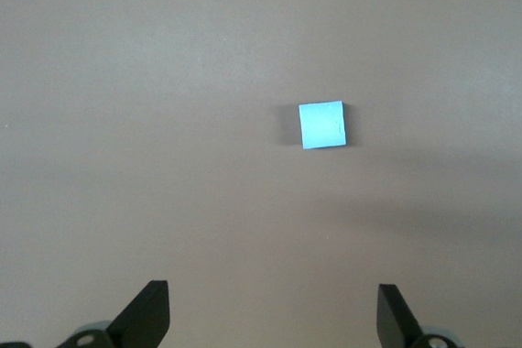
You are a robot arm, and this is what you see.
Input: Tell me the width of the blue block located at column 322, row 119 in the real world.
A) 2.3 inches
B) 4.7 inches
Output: A
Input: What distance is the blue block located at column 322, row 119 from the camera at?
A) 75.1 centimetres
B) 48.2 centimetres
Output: B
